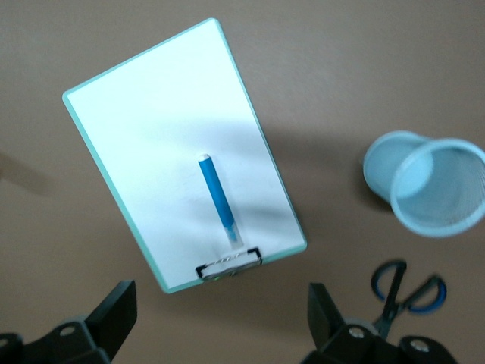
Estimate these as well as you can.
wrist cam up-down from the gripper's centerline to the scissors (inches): 5.4 down
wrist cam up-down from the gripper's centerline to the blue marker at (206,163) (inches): 2.4 up
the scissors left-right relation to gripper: right
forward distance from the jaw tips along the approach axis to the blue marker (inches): 8.4
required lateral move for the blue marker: left
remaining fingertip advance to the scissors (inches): 8.7
